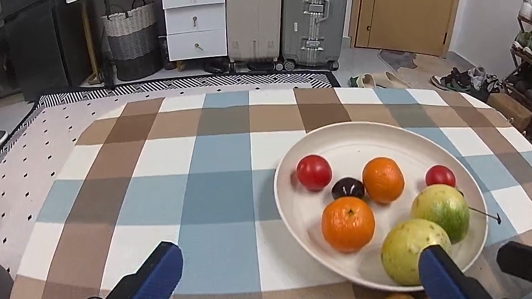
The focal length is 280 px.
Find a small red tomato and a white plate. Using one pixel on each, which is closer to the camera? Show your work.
Small red tomato: pixel (313, 172), depth ≈ 28.6 cm
White plate: pixel (347, 146), depth ≈ 35.2 cm
Compare the depths: 28.6 < 35.2
Closer to the camera: small red tomato
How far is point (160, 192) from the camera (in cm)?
29.2
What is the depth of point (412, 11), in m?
2.41
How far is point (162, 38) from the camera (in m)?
1.67
